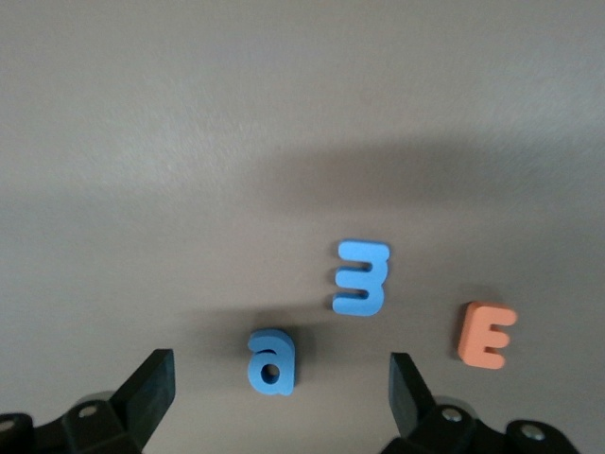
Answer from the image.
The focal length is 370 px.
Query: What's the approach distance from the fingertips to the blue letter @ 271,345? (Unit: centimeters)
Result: Approx. 2.1 centimeters.
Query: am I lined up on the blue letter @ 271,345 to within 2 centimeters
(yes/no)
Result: Yes
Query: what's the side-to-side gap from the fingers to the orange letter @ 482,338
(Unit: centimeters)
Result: Maybe 9.9 centimeters right.
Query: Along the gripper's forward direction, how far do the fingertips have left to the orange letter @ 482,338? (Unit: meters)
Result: Approx. 0.019 meters.
